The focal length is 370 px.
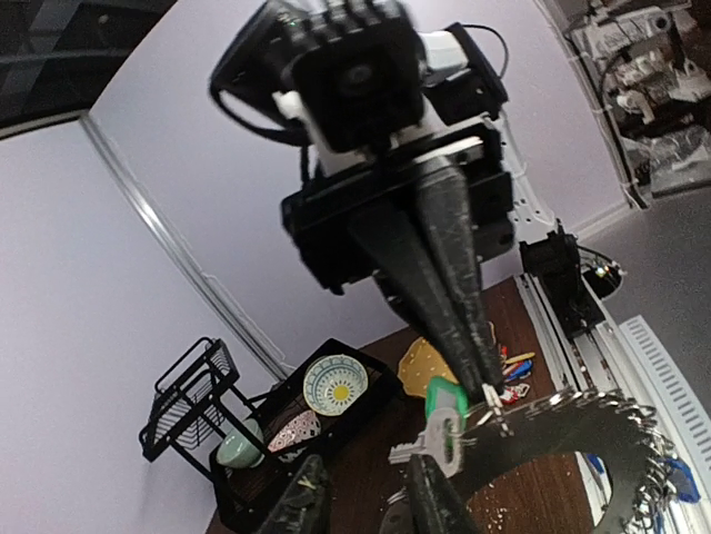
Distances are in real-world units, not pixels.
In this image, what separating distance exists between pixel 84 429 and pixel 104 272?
1.176 ft

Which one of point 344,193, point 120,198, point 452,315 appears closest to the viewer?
point 452,315

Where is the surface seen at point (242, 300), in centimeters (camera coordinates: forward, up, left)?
(97.2, -6.1, 33.4)

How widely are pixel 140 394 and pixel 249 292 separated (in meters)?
0.394

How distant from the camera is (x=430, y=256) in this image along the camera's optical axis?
128mm

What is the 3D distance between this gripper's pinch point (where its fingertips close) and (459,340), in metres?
0.049

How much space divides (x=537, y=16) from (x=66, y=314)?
1093mm

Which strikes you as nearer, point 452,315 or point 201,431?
point 452,315

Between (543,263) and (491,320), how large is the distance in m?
0.195

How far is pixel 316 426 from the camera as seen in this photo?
23.58 inches

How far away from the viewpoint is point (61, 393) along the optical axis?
50.8 centimetres

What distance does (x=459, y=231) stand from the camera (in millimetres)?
125

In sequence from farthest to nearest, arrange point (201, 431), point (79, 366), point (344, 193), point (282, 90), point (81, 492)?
point (201, 431), point (79, 366), point (81, 492), point (282, 90), point (344, 193)

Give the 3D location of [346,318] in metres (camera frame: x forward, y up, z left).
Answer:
(0.941, -0.102, 0.051)

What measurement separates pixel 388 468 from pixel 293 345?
22.07 inches

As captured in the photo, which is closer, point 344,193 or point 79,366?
point 344,193

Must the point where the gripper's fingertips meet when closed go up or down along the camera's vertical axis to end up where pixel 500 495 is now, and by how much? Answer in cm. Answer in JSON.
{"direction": "down", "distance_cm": 20.6}

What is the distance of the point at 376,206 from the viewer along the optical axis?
0.443ft

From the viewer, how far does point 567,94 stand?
1.983ft

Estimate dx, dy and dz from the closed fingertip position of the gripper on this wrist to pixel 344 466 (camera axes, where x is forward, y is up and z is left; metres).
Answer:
(0.483, -0.265, 0.037)

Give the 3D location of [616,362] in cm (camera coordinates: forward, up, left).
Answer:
(42.0, -11.3, -33.7)

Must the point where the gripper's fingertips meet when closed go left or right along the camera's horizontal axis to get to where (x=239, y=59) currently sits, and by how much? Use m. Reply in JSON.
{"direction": "left", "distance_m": 0.062}

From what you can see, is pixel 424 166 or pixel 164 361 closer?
pixel 424 166

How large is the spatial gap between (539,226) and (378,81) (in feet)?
1.544

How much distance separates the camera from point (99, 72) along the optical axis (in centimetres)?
250.7

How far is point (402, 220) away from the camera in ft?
0.428

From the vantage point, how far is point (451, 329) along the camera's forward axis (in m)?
0.117
